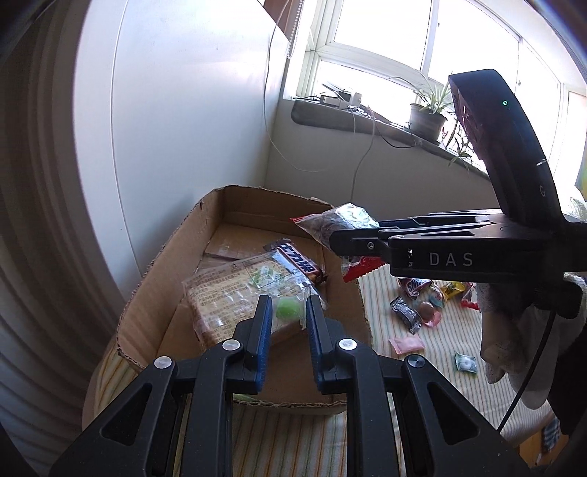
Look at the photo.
est. distance the surface at x=347, y=57 to the surface at x=119, y=102:
1432 mm
the surface at x=116, y=262 depth (from camera):
151 mm
the surface at x=119, y=102 distance from lens:
107 mm
depth excess of the surface at x=236, y=115 over the surface at x=417, y=360:
285 mm
viewer distance to the surface at x=123, y=380:
121 mm
camera depth of the surface at x=347, y=57:
988 mm
camera depth of the surface at x=394, y=255:
90 mm
